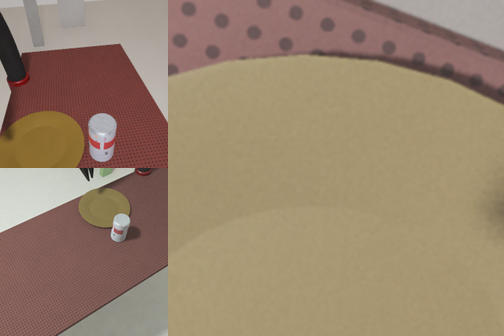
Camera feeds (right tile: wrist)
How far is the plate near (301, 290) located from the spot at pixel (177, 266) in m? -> 0.042 m
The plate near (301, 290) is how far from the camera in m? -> 0.255 m
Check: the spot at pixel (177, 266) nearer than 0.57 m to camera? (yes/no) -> yes
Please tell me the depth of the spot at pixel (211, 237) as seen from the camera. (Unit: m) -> 0.247 m
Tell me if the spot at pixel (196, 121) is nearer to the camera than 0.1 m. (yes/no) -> no
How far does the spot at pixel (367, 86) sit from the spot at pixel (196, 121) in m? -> 0.051 m
